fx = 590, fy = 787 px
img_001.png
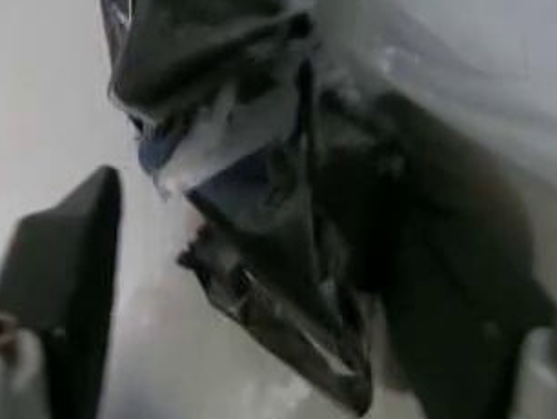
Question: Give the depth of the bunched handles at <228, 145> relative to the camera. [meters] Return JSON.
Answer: {"estimate_m": 0.112}

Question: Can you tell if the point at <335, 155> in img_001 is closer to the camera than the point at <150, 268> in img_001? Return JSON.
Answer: {"estimate": true}

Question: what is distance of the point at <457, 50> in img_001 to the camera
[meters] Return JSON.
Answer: {"estimate_m": 0.124}

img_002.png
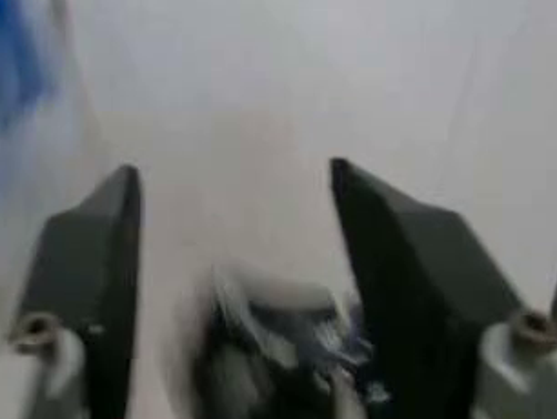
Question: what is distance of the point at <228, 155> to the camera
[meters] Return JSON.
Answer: {"estimate_m": 0.510}

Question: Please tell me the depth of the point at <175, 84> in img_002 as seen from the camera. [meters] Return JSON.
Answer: {"estimate_m": 0.486}

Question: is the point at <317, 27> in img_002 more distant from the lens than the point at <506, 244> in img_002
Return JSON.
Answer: {"estimate": false}

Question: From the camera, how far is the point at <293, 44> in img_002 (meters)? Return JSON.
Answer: {"estimate_m": 0.487}

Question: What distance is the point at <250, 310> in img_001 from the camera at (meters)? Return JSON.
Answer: {"estimate_m": 0.128}

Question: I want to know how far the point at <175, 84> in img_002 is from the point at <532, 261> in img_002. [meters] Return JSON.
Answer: {"estimate_m": 0.340}

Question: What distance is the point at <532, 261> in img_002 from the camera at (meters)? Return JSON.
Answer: {"estimate_m": 0.571}

